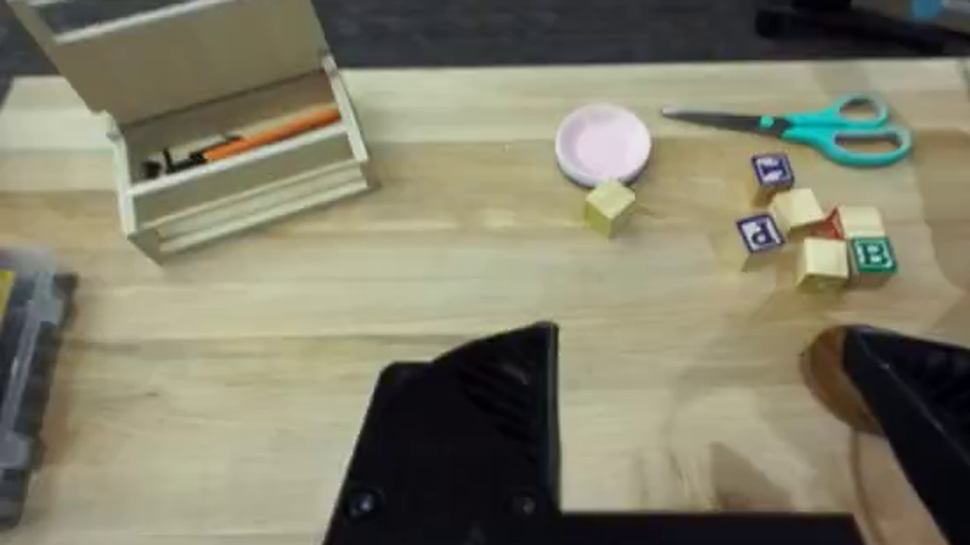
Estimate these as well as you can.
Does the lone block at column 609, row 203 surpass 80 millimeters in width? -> no
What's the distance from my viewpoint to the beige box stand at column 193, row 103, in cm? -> 53.6 centimeters
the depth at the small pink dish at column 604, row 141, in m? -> 0.559 meters
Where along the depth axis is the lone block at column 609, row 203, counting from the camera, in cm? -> 49.9 centimeters
